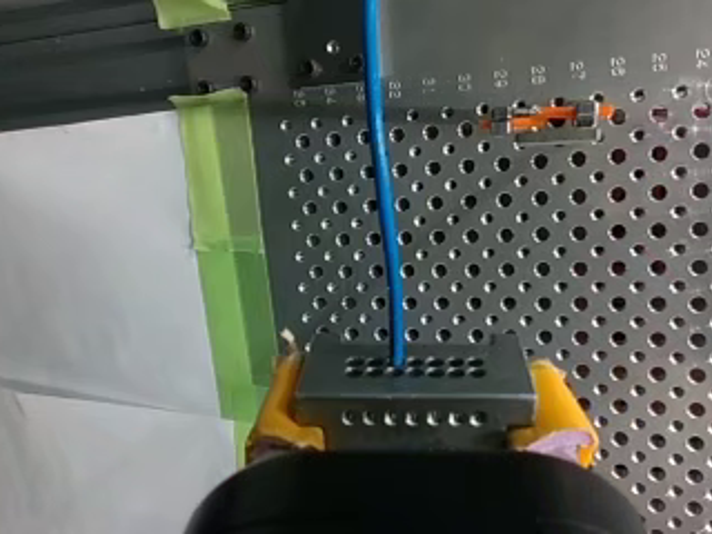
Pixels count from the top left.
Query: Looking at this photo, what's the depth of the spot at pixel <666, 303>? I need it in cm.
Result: 35.1 centimetres
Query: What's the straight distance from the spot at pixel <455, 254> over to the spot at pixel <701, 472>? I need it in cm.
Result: 18.7 centimetres
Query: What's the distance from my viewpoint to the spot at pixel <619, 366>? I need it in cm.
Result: 36.9 centimetres
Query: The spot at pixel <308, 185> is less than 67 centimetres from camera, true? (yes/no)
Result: Yes
